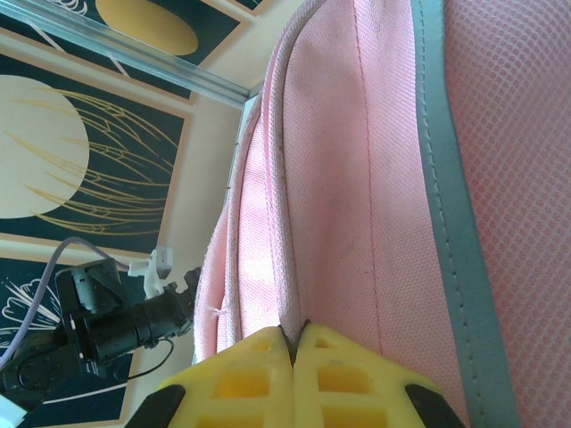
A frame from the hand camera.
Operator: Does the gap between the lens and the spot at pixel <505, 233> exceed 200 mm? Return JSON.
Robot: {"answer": false}
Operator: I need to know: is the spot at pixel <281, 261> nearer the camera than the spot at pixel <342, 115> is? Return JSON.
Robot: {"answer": true}
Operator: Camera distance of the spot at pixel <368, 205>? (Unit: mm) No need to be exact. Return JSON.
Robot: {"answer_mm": 122}
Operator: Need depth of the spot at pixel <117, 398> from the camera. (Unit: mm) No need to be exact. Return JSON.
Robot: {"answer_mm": 721}
